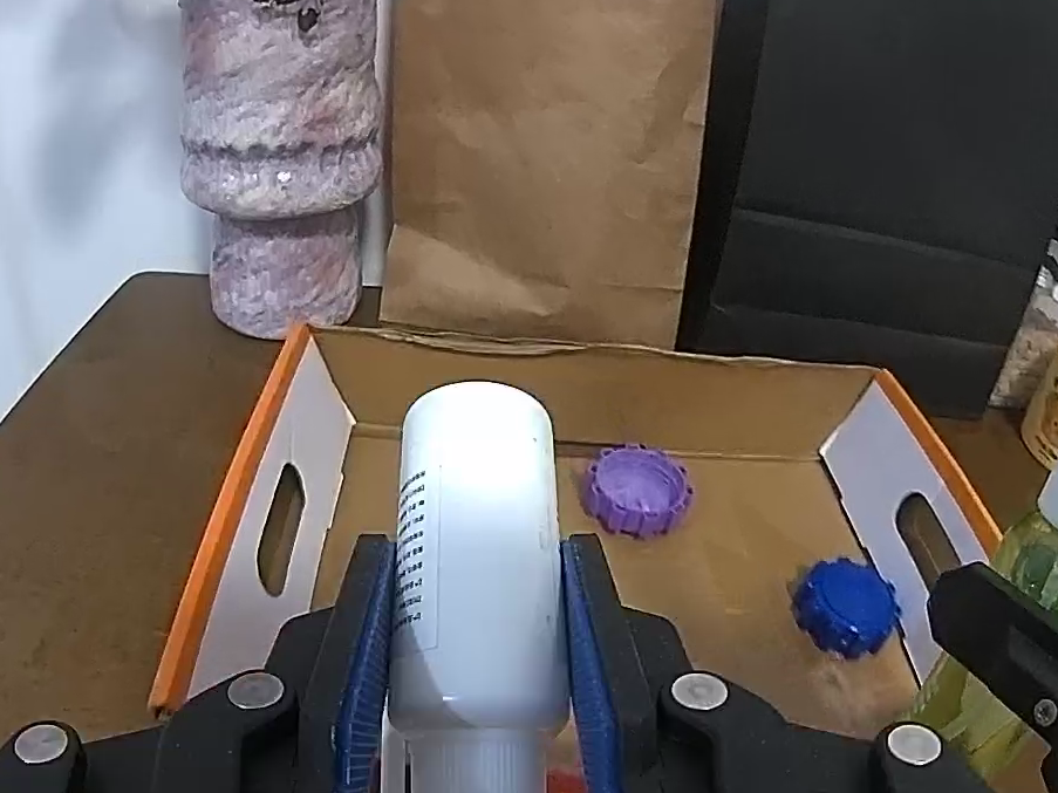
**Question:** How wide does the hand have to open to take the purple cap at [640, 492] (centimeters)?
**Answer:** 6 centimeters

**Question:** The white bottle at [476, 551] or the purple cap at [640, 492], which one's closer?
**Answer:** The white bottle

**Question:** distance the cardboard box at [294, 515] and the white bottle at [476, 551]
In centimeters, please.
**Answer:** 21 centimeters

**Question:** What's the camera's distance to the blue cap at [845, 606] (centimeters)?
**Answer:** 29 centimeters

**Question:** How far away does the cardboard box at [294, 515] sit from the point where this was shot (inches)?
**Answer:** 12 inches

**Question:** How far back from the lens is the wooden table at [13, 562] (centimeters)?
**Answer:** 29 centimeters

